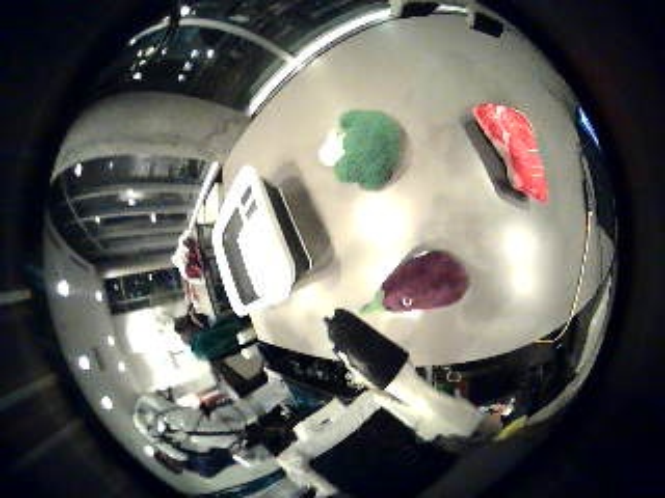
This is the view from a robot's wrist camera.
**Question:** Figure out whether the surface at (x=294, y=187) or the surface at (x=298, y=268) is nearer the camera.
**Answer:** the surface at (x=298, y=268)

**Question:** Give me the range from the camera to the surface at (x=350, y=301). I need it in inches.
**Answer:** roughly 13.6 in

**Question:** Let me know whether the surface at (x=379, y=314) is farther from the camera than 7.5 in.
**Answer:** yes

